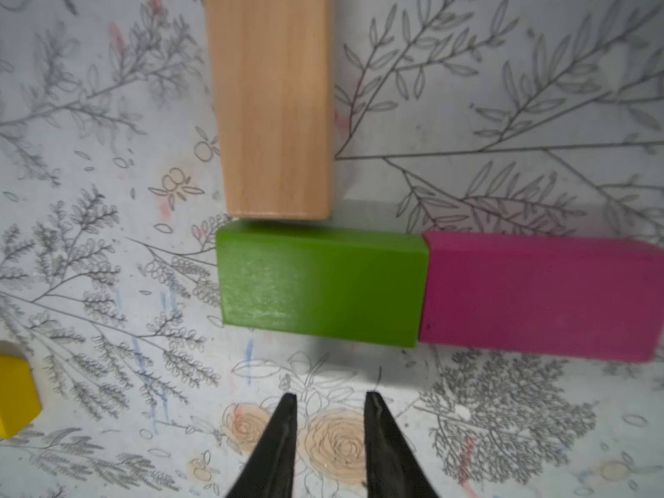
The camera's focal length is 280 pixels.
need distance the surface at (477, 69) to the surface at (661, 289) approx. 69 millimeters
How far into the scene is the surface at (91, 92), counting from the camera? approx. 89 millimeters
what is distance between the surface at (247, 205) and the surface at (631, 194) approx. 106 millimeters
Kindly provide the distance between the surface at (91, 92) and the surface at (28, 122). approx. 28 millimeters
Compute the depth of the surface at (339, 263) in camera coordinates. approx. 78 millimeters
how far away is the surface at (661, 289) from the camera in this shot approx. 69 millimeters
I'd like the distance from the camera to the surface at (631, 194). approx. 77 millimeters
